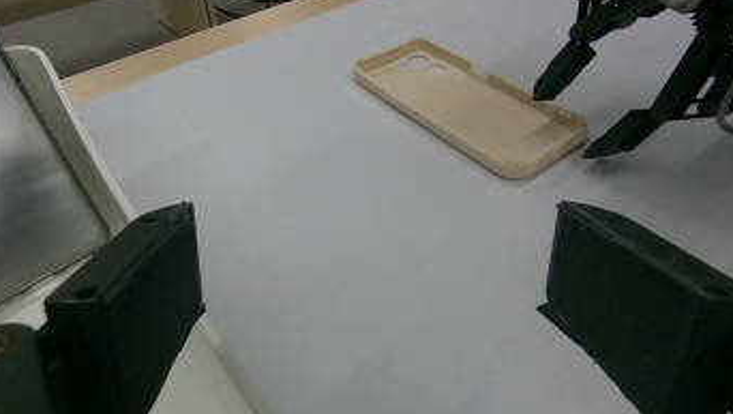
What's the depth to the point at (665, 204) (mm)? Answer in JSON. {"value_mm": 282}
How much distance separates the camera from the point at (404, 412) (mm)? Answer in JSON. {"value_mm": 194}
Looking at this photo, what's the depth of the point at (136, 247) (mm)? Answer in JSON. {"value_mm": 77}
